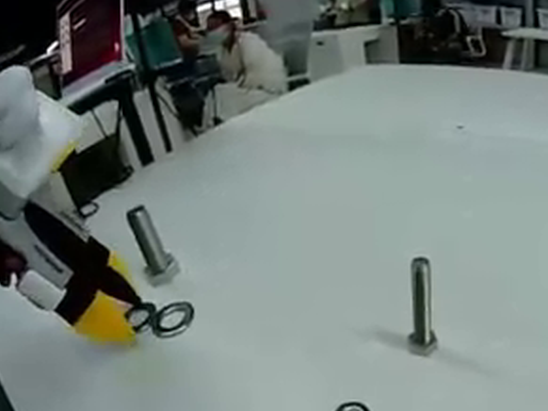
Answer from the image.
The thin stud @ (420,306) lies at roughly 192 mm from the camera.
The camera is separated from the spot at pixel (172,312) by 302 mm.
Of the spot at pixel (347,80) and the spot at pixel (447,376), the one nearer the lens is the spot at pixel (447,376).
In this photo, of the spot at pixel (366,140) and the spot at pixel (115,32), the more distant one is the spot at pixel (115,32).
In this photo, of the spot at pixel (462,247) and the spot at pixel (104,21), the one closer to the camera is the spot at pixel (462,247).
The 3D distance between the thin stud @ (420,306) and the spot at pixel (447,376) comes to 43 mm.
